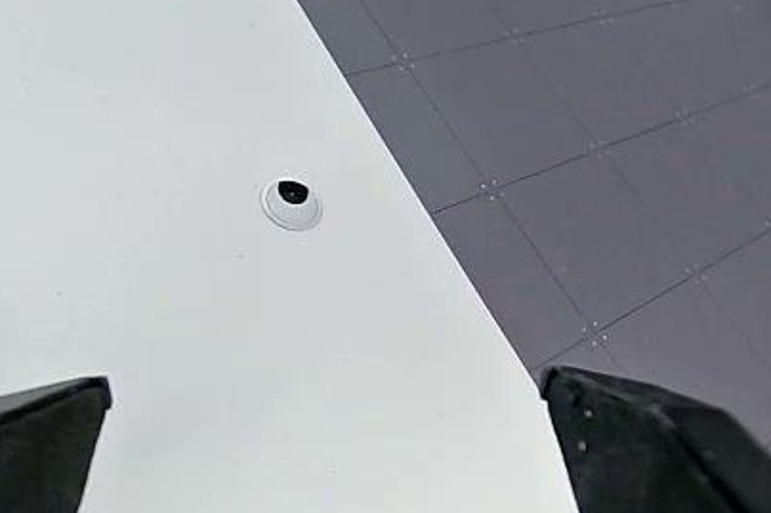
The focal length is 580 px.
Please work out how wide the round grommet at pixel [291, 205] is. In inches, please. I'd put it at 2.1 in.
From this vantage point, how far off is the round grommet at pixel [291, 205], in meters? Depth: 0.518 m.
